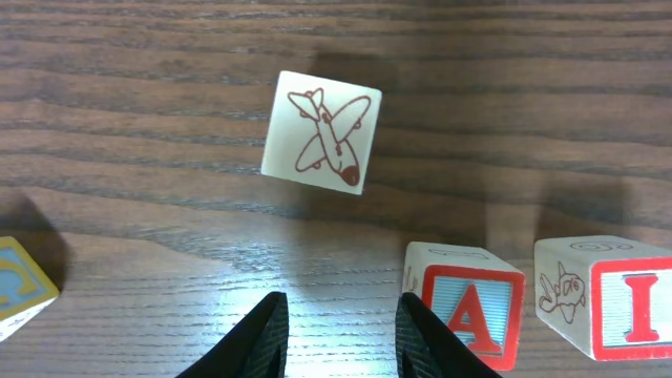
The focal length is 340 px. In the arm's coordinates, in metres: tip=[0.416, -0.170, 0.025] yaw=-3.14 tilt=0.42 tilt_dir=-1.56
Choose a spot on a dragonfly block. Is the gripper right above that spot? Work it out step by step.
Dragonfly block: pixel (28, 292)
Going straight down, the gripper lands at: (336, 276)
Offset right in the image ≈ -0.109 m
Offset up in the image ≈ -0.005 m
Image right, in the arm's axes = (cos(yaw), sin(yaw)) = (cos(-3.14), sin(-3.14)) = (-1.000, -0.002)
Image up, in the arm's axes = (-sin(yaw), cos(yaw)) = (0.002, -1.000)
Move = offset right × image right + offset up × image up = -0.109 × (-1.000, -0.002) + (-0.005) × (0.002, -1.000) = (0.109, 0.005) m
Goal = tip + move = (0.416, -0.170) + (0.109, 0.005) = (0.525, -0.165) m
Distance to move = √(0.109² + 0.005²) = 0.109 m
Lined up (within 0.02 m)? 0.109 ≥ 0.02, so no
